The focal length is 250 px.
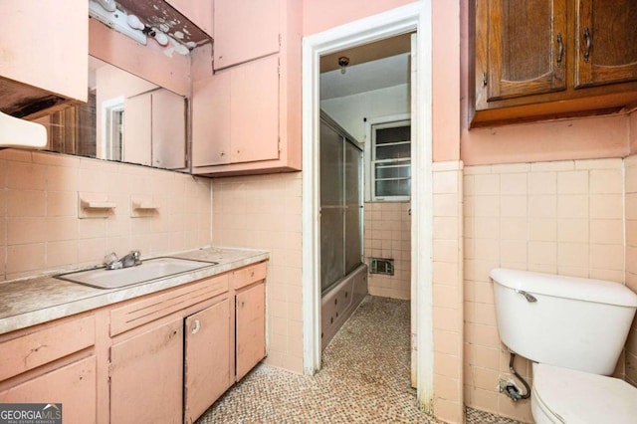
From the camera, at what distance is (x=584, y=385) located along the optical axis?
941 mm

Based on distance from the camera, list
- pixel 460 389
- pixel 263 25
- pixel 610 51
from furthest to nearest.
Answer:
pixel 263 25
pixel 460 389
pixel 610 51

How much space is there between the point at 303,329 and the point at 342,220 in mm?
1227

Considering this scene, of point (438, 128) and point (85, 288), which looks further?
point (438, 128)

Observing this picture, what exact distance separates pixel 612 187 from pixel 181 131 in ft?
7.98

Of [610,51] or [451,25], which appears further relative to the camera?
[451,25]

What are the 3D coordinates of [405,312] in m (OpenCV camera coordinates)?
(0.91, 1.04, 2.66)

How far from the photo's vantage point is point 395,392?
152cm

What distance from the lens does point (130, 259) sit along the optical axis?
1386mm

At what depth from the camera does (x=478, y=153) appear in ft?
4.49

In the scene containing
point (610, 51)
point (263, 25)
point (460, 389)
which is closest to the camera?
point (610, 51)

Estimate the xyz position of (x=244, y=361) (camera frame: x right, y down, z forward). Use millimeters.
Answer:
(-454, 916, 1560)

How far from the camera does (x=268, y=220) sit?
1794mm

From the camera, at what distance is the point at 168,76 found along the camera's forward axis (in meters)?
1.71

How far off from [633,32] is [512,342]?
1.32m

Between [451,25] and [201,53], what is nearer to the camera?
[451,25]

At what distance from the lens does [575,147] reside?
1204 mm

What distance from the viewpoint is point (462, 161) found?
1.34m

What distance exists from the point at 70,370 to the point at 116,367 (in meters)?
0.15

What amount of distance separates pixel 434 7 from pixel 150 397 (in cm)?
226

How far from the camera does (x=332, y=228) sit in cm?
240

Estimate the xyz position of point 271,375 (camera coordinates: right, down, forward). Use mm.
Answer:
(-313, 1085, 1689)

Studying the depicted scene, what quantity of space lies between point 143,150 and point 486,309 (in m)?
2.20
